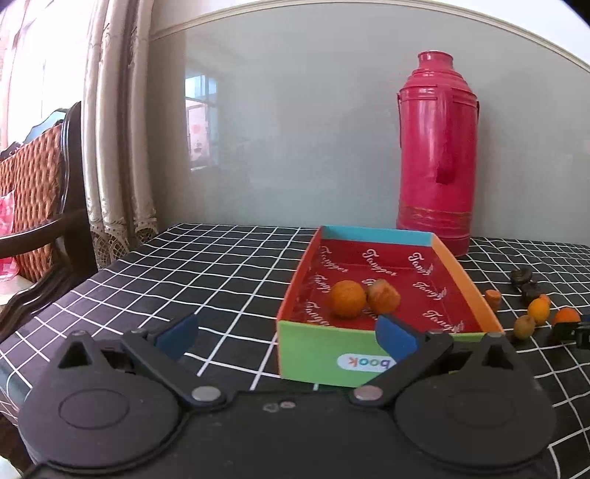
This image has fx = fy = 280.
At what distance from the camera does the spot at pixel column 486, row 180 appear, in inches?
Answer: 18.5 inches
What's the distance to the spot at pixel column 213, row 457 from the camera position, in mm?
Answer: 39 millimeters
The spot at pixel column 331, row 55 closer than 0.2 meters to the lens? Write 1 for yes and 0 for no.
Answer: 0
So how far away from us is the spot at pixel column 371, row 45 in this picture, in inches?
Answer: 17.2 inches
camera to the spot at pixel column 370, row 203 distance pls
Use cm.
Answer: 55.1 centimeters
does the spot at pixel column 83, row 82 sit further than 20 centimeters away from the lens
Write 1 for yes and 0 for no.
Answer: 1
